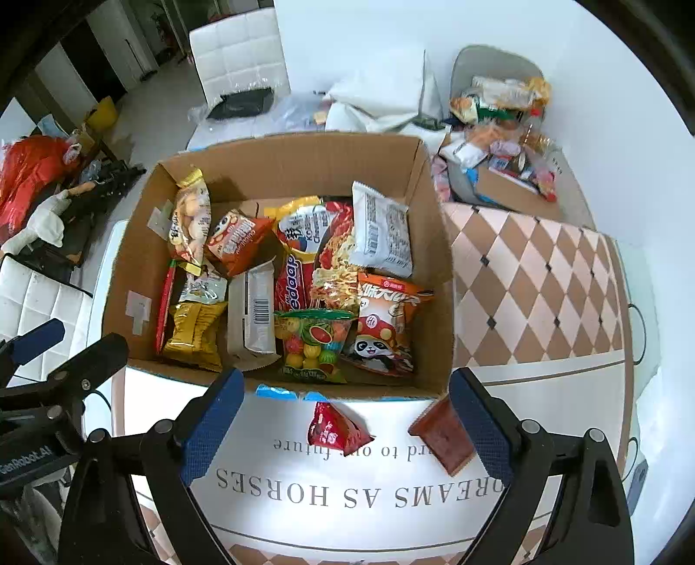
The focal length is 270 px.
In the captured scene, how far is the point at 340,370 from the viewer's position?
0.268 m

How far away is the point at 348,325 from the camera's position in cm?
23.5

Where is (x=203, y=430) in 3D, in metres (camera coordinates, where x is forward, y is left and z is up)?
(0.071, 0.046, -0.045)

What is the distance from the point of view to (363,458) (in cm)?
24.9

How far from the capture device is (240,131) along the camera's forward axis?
0.776 metres

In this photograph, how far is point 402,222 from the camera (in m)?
0.291

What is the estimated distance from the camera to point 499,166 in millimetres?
662

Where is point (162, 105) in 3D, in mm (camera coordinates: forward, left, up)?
(1615, 1728, 1791)

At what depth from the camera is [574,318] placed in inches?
11.07

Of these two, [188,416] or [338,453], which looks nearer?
[188,416]

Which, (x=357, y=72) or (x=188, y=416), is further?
(x=357, y=72)

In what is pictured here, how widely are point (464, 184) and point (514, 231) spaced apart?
1.439 ft

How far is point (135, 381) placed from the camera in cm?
27.4

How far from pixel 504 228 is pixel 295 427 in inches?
14.47

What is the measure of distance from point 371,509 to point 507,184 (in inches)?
33.17

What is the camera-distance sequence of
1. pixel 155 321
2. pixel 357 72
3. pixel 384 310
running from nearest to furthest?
pixel 384 310, pixel 155 321, pixel 357 72

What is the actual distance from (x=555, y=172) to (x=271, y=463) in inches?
41.69

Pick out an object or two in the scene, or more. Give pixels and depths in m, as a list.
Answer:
- brown flat packet (441, 435): 0.249 m
- panda-print packet (383, 330): 0.228 m
- small red triangular packet (336, 429): 0.228 m
- fruit-candy bag (313, 343): 0.229 m
